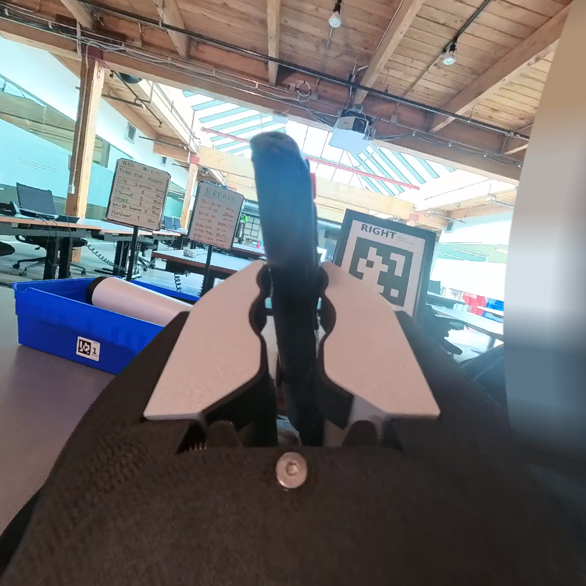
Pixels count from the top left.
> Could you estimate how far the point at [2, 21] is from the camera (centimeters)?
I'd estimate 348 centimeters.
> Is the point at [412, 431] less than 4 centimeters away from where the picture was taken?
No.
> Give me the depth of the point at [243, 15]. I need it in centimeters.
Roughly 303 centimeters from the viewpoint.
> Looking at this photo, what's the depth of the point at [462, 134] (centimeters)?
It's 404 centimeters away.
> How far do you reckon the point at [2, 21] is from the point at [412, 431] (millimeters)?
6286 millimeters
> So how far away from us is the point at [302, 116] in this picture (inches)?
Somewhere near 155 inches.
